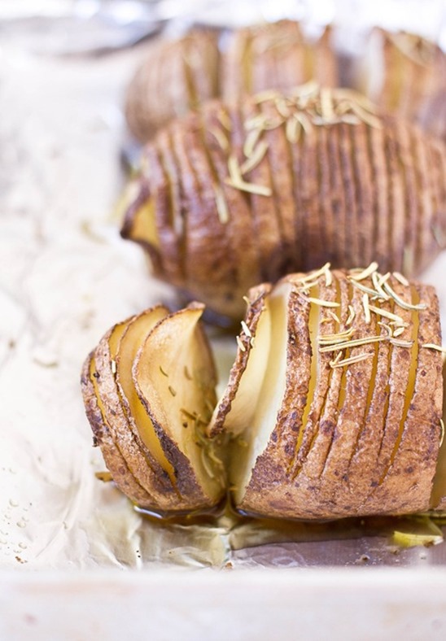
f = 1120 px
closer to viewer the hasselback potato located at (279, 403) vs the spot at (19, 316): the hasselback potato located at (279, 403)
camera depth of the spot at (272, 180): 15.3 in
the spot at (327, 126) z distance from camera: 15.6 in
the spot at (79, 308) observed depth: 16.5 in
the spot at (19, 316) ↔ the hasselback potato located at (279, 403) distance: 5.2 in
